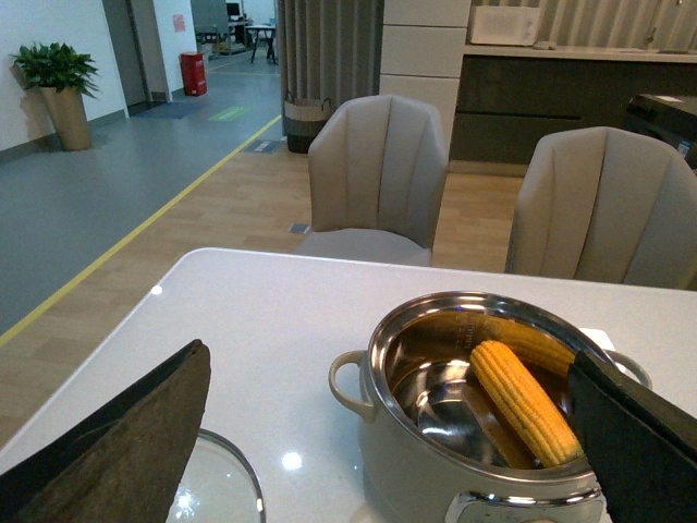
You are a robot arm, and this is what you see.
[request] What's the z-distance of point (383, 116) from the camera?
A) 144.0 centimeters
B) 67.9 centimeters
[reply] A) 144.0 centimeters
[request] Depth comparison between the lid located at (218, 486) and point (190, 302): which is farther?
A) point (190, 302)
B) the lid located at (218, 486)
[reply] A) point (190, 302)
[request] Is point (127, 476) in front of point (338, 434), as seen from the camera?
A) No
B) Yes
[reply] B) Yes
[request] Measure how far point (383, 116) and the lid located at (218, 486) are from each other.
A) 125.9 centimeters
B) 191.3 centimeters
[reply] A) 125.9 centimeters
[request] How much distance lies between point (127, 476) and point (441, 426), point to point?
A) 32.5 centimeters
B) 45.8 centimeters
C) 23.1 centimeters
D) 16.4 centimeters
[reply] B) 45.8 centimeters
